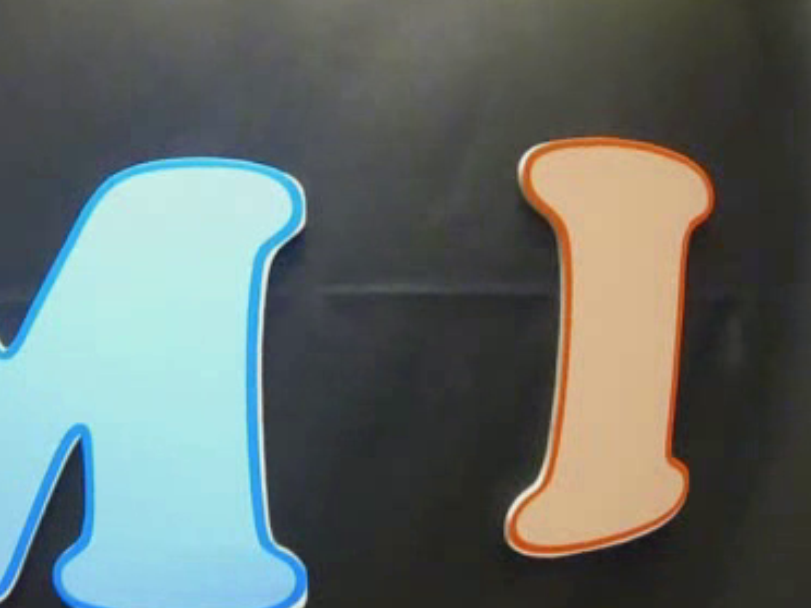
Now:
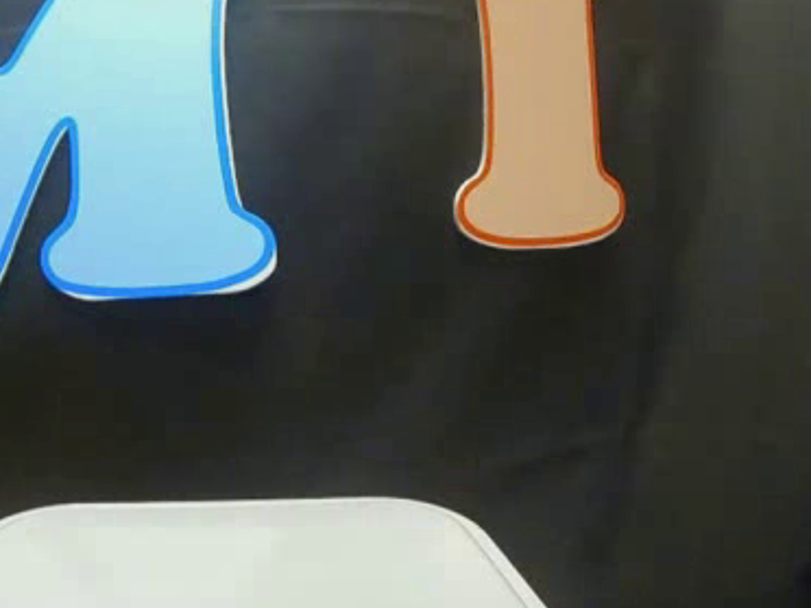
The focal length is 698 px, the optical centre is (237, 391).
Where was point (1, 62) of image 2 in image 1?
[5, 340]
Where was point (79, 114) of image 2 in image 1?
[93, 422]
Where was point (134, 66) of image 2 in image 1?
[156, 361]
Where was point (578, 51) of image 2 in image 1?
[666, 316]
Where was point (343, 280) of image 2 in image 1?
[379, 596]
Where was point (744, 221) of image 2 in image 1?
[810, 484]
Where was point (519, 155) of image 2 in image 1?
[586, 451]
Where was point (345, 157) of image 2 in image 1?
[393, 469]
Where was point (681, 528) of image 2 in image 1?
out of view
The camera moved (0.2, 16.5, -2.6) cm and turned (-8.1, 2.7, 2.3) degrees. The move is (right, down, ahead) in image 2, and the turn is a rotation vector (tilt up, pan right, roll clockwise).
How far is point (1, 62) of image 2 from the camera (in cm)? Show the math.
Same point in image 1: (5, 340)
Lens distortion: too large to triangulate
Estimated depth ≈ 39.6 cm
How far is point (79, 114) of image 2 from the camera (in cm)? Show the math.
Same point in image 1: (93, 422)
Lens distortion: too large to triangulate
Estimated depth ≈ 40.5 cm
